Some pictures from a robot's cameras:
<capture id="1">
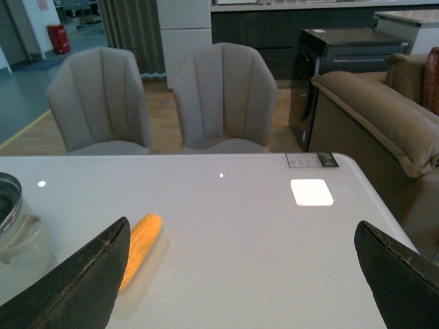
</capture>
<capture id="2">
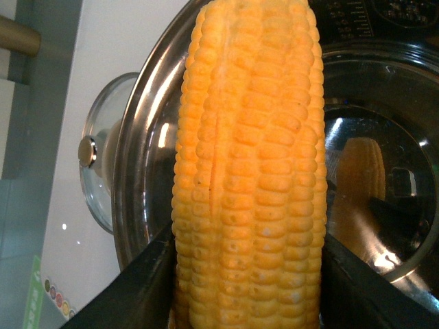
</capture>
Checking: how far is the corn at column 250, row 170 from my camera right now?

Approximately 7.1 centimetres.

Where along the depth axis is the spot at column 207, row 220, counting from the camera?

The depth is 7.3 centimetres.

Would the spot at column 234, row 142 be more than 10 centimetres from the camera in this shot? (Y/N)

N

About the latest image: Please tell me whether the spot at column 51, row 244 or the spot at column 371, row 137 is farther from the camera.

It would be the spot at column 51, row 244.

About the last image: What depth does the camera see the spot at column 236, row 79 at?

Close to 7.4 centimetres.

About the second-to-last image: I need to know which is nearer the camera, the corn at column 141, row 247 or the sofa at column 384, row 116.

The corn is nearer.

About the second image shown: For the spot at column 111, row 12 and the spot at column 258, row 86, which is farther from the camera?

The spot at column 111, row 12 lies farther out.

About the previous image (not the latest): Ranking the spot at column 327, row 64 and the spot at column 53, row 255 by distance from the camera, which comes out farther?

It's the spot at column 327, row 64.

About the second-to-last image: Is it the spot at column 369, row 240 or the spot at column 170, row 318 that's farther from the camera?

The spot at column 170, row 318 is the farther one.

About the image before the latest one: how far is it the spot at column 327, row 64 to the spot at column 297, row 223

~147.8 centimetres

